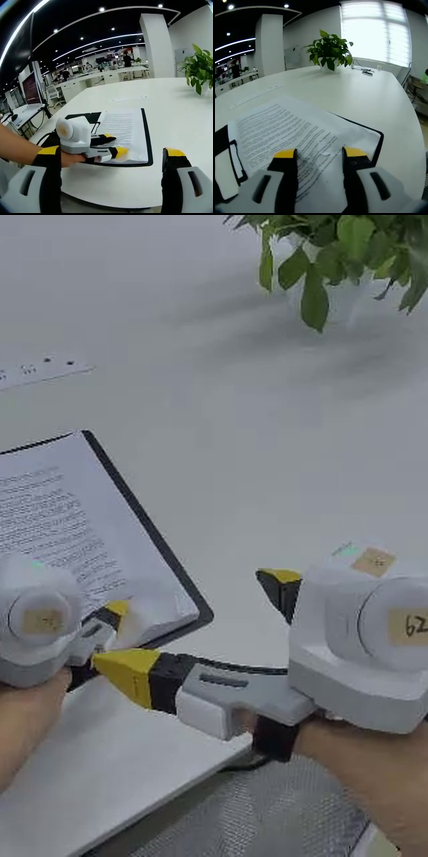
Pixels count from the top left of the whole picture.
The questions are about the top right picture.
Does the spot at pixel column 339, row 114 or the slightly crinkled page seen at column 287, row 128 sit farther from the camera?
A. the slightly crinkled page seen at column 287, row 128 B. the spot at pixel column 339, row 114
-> B
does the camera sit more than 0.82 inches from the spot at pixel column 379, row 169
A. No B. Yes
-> B
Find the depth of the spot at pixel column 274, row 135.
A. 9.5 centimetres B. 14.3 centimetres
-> B
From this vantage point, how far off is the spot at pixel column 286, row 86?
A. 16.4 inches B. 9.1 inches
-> A
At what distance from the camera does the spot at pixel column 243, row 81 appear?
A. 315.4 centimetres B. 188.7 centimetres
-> A
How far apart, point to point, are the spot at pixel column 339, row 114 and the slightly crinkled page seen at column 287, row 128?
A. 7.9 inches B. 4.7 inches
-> B
